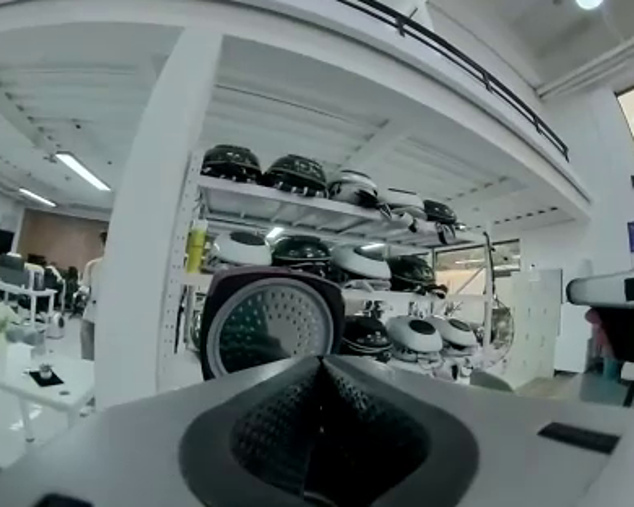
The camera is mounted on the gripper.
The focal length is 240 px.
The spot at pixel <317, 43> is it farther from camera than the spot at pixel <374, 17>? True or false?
False
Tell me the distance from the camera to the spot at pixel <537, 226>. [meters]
3.8 m
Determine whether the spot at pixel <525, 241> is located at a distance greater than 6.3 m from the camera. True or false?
False
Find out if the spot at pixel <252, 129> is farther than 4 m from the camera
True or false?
False
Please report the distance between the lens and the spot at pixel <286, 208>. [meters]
1.3 m
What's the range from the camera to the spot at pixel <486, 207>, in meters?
3.8 m
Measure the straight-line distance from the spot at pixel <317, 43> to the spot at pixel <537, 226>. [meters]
5.1 m
